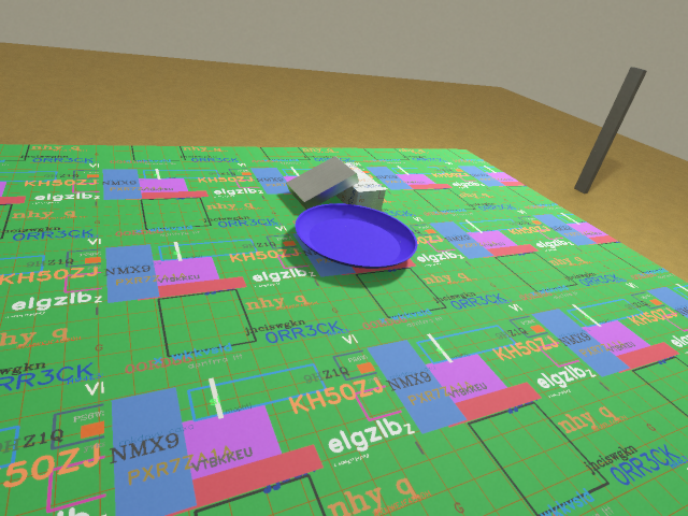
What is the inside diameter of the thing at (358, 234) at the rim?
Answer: approx. 127 mm
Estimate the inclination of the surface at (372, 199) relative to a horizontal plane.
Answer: approx. 90 deg
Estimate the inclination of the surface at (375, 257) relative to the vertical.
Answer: approx. 90 deg
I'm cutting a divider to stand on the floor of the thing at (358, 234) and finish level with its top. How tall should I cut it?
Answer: approx. 11 mm
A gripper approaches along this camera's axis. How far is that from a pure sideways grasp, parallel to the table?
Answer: approx. 32 deg
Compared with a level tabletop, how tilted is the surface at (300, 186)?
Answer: approx. 28 deg
